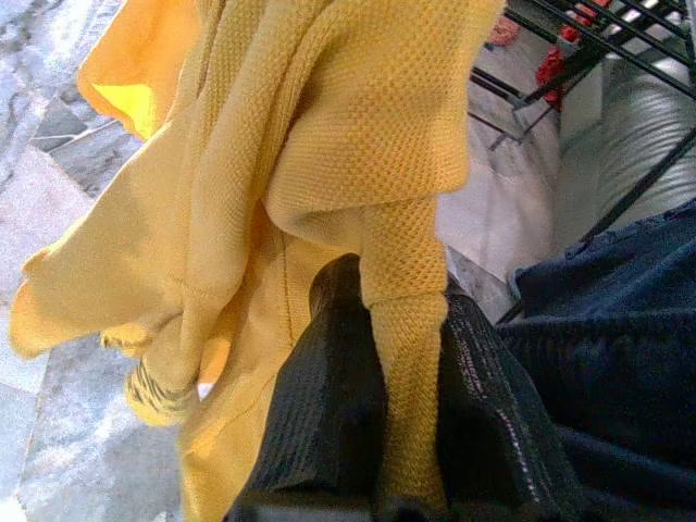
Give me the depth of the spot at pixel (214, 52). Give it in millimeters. 81 mm or so.
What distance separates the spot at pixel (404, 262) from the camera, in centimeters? 6.2 cm from the camera.
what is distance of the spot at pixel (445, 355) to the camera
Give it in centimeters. 6.1 cm from the camera.
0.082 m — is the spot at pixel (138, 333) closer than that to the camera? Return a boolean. false
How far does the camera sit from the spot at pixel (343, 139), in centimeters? Somewhere near 6.3 cm.
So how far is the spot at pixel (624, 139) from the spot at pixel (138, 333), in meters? About 0.942 m apart.
